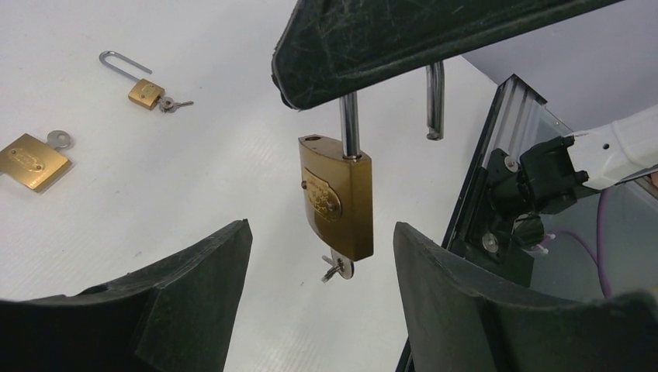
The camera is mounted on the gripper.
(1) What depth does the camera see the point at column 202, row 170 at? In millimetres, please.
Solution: 380 millimetres.
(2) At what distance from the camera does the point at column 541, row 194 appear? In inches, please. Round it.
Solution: 17 inches.
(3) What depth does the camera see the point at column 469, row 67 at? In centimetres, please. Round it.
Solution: 64 centimetres.
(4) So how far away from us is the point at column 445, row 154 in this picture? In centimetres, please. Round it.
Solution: 53 centimetres.
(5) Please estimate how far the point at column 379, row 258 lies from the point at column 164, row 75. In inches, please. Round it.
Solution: 14 inches.
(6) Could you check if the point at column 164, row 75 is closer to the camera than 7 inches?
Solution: No.
